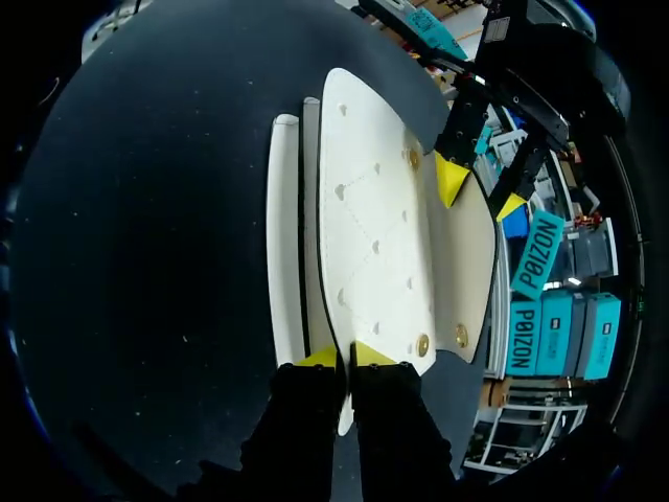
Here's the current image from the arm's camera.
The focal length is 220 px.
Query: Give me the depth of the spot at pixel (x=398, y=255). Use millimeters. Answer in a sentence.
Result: Relative to the camera, the spot at pixel (x=398, y=255) sits at a depth of 143mm.
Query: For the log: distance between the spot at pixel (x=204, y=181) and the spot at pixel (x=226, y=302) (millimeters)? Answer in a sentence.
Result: From the spot at pixel (x=204, y=181) to the spot at pixel (x=226, y=302) it is 71mm.
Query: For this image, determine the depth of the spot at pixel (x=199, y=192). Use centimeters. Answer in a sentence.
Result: The z-distance from the camera to the spot at pixel (x=199, y=192) is 10cm.
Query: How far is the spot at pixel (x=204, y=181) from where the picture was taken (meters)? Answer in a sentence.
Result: The depth of the spot at pixel (x=204, y=181) is 0.10m.
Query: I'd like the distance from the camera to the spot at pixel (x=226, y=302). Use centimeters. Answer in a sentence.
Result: The camera is separated from the spot at pixel (x=226, y=302) by 11cm.
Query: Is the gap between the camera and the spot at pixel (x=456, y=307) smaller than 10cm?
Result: No.
